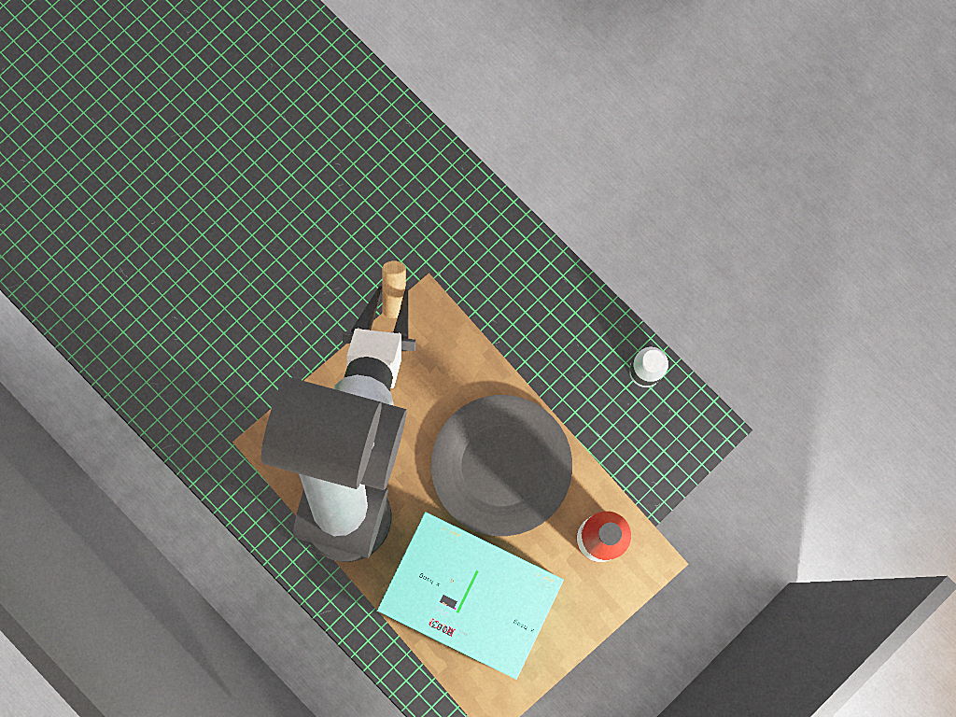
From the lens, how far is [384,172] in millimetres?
2420

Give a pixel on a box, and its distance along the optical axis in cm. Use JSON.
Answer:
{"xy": [470, 595], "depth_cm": 226.5}

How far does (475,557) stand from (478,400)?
232 mm

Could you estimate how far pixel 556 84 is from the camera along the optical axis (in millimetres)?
3382

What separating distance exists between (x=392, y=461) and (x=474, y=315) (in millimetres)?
528

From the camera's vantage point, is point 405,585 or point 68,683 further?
point 405,585

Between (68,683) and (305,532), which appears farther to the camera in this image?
(305,532)

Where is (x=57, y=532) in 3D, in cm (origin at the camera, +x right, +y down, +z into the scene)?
(-63.8, 26.4, 245.8)

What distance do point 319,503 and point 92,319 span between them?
0.599 meters

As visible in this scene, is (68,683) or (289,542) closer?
(68,683)

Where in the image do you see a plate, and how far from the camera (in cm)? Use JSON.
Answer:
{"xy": [501, 465], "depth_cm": 235.2}

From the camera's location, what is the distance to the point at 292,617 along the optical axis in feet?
10.564

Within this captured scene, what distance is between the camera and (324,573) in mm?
2333

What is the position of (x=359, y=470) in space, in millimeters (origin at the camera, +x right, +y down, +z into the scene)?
(-126, 119, 1731)

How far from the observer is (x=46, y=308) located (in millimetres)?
2388

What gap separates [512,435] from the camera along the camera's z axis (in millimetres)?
2358

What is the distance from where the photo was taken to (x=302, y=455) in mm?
1721

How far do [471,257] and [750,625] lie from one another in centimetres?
116.6

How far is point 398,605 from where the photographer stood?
89.08 inches
